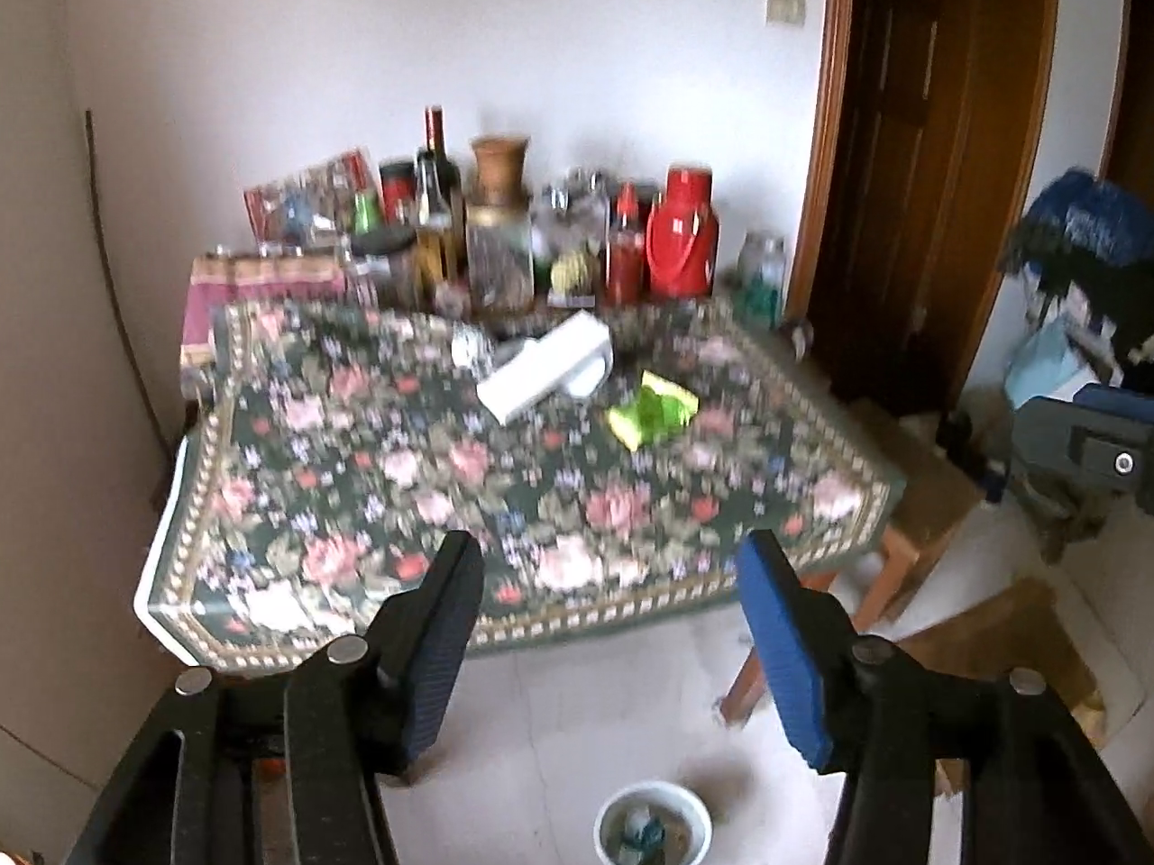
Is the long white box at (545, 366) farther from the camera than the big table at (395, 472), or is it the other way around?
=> The long white box.
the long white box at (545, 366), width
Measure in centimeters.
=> Roughly 6.7 cm.
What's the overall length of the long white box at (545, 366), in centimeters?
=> Roughly 16.0 cm.
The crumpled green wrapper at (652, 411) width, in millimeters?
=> Roughly 59 mm.
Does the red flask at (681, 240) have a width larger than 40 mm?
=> Yes.
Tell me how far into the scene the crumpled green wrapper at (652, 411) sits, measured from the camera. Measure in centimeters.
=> Roughly 57.5 cm.
